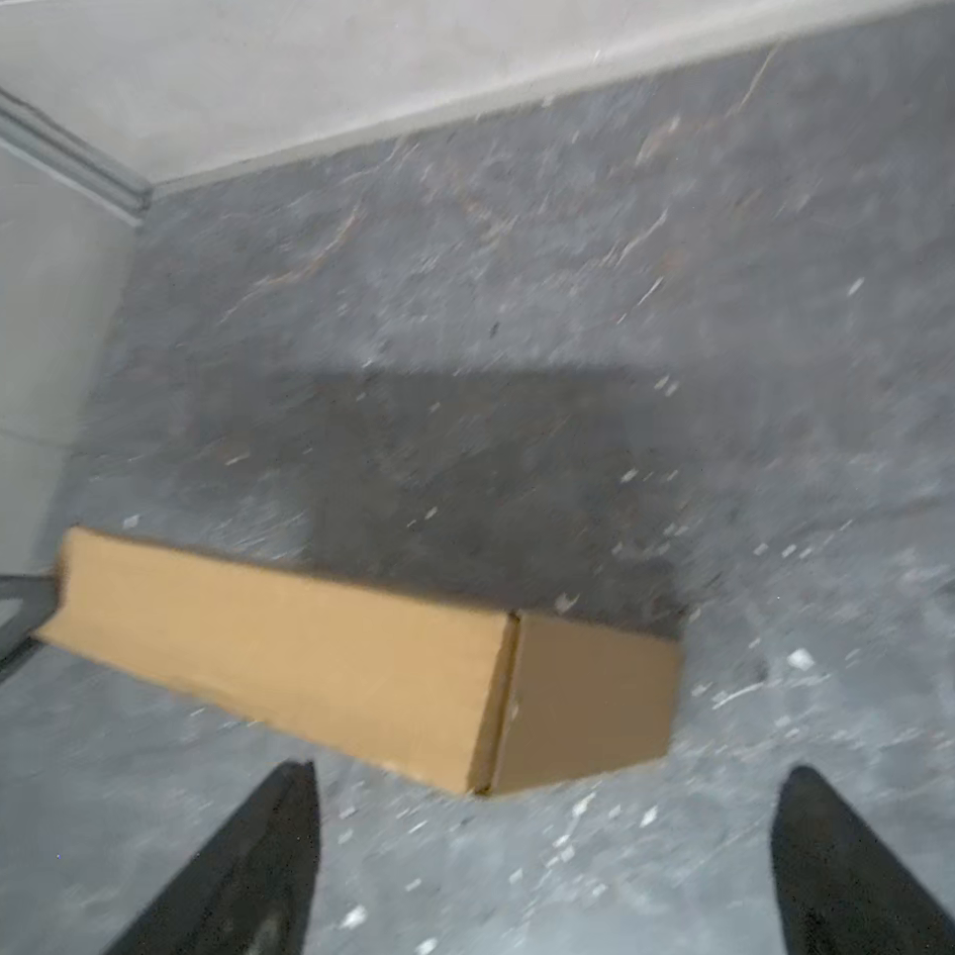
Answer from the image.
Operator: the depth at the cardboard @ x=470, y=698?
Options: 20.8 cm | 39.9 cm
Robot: 20.8 cm
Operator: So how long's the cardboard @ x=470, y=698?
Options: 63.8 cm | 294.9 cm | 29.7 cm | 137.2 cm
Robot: 29.7 cm
